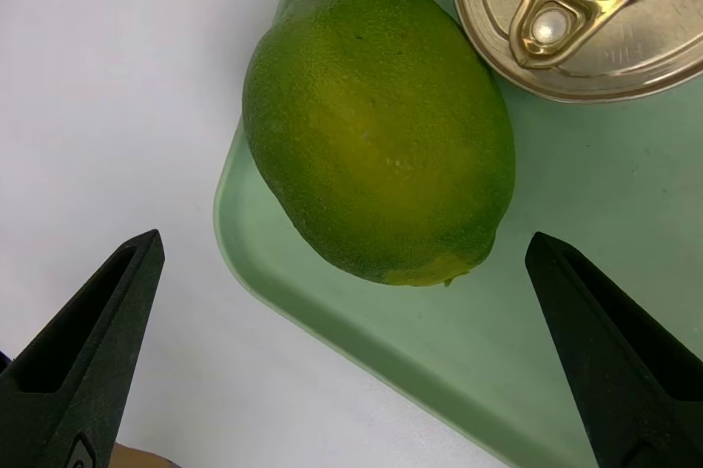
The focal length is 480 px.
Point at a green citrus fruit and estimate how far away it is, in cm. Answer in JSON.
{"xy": [379, 140], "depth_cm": 10.1}
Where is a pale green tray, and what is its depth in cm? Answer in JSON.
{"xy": [505, 360], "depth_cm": 17.2}
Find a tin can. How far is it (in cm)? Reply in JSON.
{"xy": [607, 43], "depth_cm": 10.3}
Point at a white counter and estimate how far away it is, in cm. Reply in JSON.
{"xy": [8, 126], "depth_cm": 24.6}
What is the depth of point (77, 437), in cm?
7.4
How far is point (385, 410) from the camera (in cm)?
20.4
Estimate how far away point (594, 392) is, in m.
0.09
